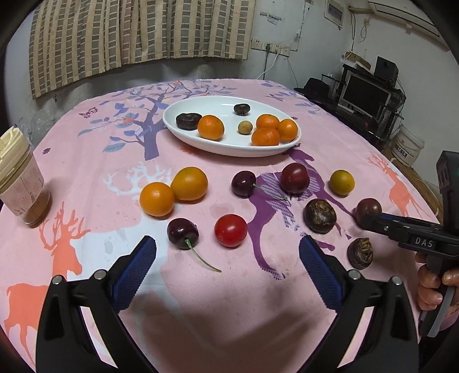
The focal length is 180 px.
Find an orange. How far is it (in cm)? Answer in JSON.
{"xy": [211, 128], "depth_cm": 25.1}
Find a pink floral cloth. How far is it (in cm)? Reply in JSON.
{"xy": [258, 315], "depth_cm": 11.2}
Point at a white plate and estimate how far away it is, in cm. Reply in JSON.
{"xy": [233, 139], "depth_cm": 28.4}
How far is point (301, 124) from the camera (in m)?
0.382
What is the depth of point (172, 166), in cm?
22.6
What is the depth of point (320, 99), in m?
1.007
